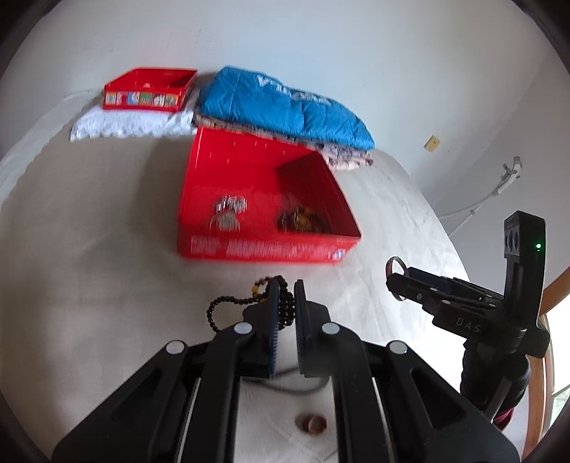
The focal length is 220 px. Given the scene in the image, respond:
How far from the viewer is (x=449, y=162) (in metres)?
1.030

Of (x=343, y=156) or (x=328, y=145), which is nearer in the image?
(x=328, y=145)

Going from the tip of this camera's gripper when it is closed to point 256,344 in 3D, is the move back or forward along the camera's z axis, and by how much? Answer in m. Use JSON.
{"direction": "back", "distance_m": 0.058}

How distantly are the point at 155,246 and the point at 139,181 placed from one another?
0.435 feet

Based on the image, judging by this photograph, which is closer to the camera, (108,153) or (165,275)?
(165,275)

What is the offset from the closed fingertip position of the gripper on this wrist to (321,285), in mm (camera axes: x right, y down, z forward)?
(52, 40, 180)

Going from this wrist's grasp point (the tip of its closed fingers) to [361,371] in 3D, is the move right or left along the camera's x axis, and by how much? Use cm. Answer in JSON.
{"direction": "right", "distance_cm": 2.3}

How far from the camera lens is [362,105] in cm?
72.6

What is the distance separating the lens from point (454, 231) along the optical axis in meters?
1.123

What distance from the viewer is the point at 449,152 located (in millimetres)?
970

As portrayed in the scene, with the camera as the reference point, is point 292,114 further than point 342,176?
No

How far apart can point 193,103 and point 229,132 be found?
205 millimetres

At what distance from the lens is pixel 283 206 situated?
38.5 centimetres

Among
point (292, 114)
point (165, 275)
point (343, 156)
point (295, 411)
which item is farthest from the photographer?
point (343, 156)

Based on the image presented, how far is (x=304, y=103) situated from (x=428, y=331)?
1.944ft

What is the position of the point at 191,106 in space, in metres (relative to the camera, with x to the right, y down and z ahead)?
(-0.228, -0.309, 0.427)

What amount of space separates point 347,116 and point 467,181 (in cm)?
124.3

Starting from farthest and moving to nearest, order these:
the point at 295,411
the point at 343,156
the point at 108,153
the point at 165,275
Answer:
the point at 343,156 > the point at 108,153 > the point at 165,275 > the point at 295,411

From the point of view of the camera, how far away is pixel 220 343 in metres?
0.067

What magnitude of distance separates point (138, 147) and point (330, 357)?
0.461m

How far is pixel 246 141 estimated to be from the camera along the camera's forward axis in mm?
380

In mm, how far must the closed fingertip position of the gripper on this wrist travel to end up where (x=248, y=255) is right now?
152

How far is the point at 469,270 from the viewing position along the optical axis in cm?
103.5

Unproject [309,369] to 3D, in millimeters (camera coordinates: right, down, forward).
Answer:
(8, 48, 67)

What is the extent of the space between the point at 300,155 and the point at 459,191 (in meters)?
1.420

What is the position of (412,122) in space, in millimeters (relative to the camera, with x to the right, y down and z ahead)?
(585, -523, 800)

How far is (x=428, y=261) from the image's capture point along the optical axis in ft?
1.572
